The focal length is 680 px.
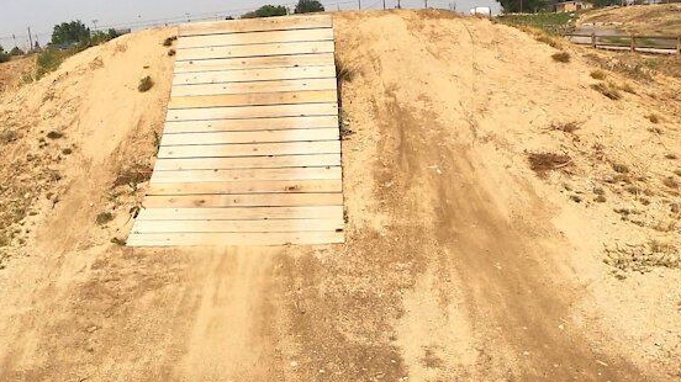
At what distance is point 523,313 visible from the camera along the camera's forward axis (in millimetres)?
11841

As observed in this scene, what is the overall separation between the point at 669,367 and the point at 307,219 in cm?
688

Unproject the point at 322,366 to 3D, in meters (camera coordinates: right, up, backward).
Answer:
(-0.29, -2.64, -10.13)

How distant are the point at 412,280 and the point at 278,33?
1013 centimetres

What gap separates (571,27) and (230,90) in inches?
1875

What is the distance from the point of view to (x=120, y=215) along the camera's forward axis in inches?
578

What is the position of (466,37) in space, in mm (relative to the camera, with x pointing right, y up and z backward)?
(3455, 4338, -21816)

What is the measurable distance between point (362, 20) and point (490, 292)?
12048 millimetres

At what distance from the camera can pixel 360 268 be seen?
1298 cm

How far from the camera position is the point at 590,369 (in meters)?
10.5

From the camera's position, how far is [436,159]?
16.6m

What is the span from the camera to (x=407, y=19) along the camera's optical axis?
22.2 meters

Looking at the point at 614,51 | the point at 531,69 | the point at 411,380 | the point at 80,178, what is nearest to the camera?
the point at 411,380

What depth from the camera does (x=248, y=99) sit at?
18.2m

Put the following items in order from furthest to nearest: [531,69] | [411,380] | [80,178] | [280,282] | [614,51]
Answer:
[614,51]
[531,69]
[80,178]
[280,282]
[411,380]

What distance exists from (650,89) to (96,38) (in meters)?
18.6

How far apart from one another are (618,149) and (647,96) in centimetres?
412

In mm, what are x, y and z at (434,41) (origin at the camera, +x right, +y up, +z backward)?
(2507, 4193, -21371)

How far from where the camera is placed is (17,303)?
38.2ft

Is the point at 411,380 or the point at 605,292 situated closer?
the point at 411,380

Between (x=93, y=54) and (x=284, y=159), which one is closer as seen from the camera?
(x=284, y=159)

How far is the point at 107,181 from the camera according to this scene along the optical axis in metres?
15.8
